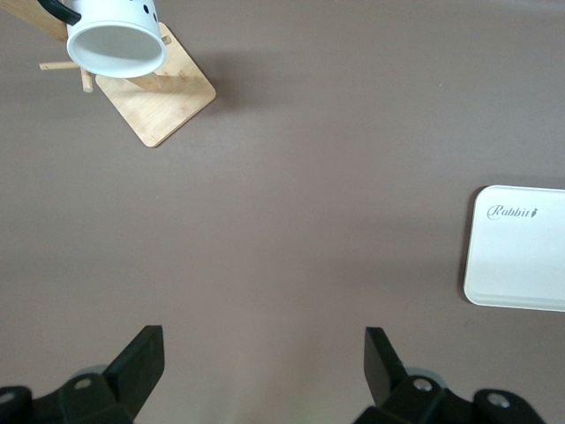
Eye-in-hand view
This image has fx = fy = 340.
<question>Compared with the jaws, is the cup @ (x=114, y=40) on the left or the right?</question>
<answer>left</answer>
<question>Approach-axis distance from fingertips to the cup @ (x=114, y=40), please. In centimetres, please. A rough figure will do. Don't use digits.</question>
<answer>nineteen centimetres</answer>
